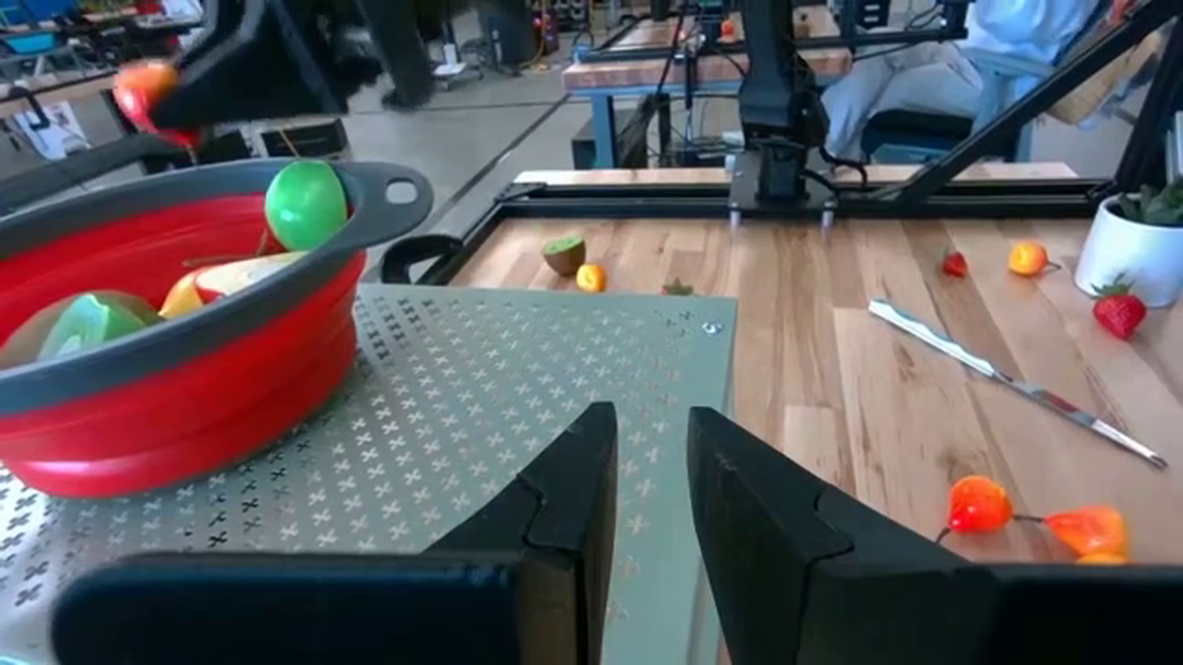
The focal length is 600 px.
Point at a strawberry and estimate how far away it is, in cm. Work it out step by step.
Position in the image: (1119, 311)
Edges: (1103, 286), (1133, 332)
Span in pixels = √((1133 - 1103)² + (332 - 286)²) = 55 px
Physical span ≈ 4.6 cm
Distance = focal length · physical span / span in pixels = 600 · 4.6 / 55 = 50.2 cm
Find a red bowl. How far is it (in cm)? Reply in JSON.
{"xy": [134, 414], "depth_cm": 18.7}
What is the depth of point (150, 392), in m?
0.183
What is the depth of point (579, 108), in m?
4.620
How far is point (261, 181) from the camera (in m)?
0.313
